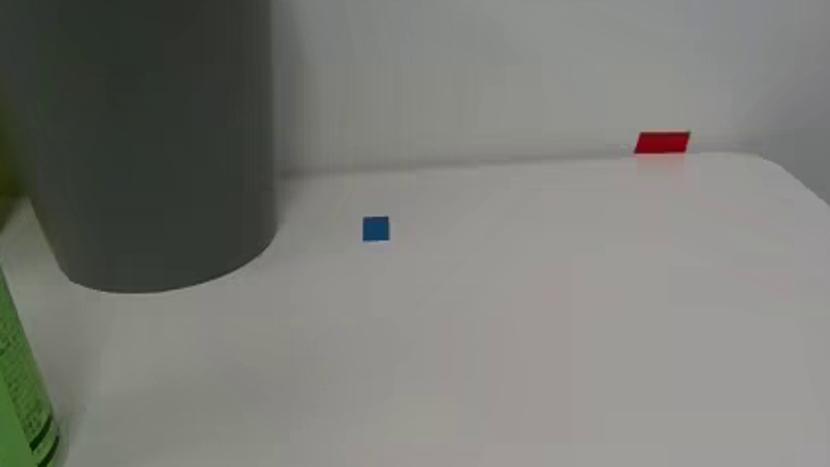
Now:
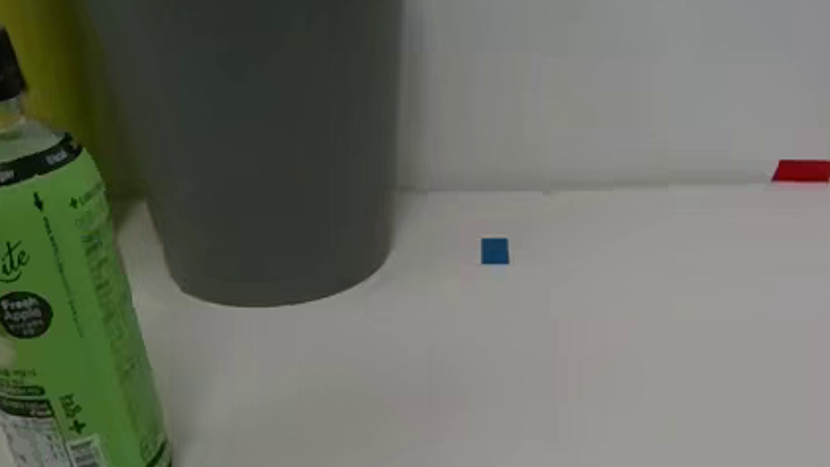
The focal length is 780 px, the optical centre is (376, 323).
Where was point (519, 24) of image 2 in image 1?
[390, 11]
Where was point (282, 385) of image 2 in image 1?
[169, 363]
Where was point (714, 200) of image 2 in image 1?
[582, 173]
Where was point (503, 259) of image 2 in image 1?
[385, 236]
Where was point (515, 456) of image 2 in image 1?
[390, 414]
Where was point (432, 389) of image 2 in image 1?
[313, 358]
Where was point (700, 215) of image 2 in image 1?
[569, 188]
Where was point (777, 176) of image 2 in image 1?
[638, 148]
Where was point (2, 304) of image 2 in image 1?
out of view
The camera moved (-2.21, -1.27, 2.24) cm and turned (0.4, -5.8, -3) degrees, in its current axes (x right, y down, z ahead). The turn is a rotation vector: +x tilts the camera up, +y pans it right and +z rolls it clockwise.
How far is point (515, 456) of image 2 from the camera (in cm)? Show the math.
In image 1: (390, 414)
Lens distortion: small
Corrected for the turn = (390, 414) rotated by (-0.4, 5.8, 3) degrees = (464, 423)
Disparity in x = 464 − 515 = -51 px
Pixels from centre = 464 − 376 = 88 px
Depth = (focal length × move right − pixels from centre × move ahead) ÷ disparity = (780 × (-2.21) − 88 × 2.24) ÷ (-51) = (-1723.8 − 197.12) ÷ (-51) = -1920.92 ÷ (-51) = 37.7 cm
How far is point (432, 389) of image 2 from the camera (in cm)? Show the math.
In image 1: (313, 358)
Lens distortion: small
Corrected for the turn = (313, 358) rotated by (-0.4, 5.8, 3) degrees = (390, 362)
Disparity in x = 390 − 432 = -42 px
Pixels from centre = 390 − 376 = 14 px
Depth = (focal length × move right − pixels from centre × move ahead) ÷ disparity = (780 × (-2.21) − 14 × 2.24) ÷ (-42) = (-1723.8 − 31.36) ÷ (-42) = -1755.16 ÷ (-42) = 41.8 cm
